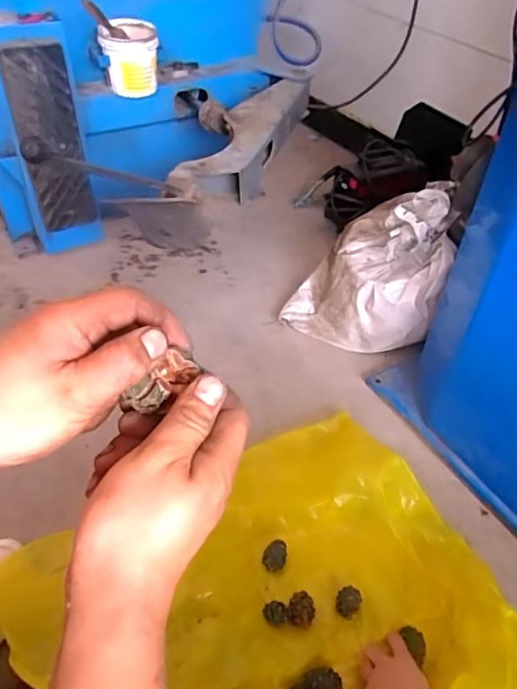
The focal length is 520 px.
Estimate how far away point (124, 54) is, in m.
1.078
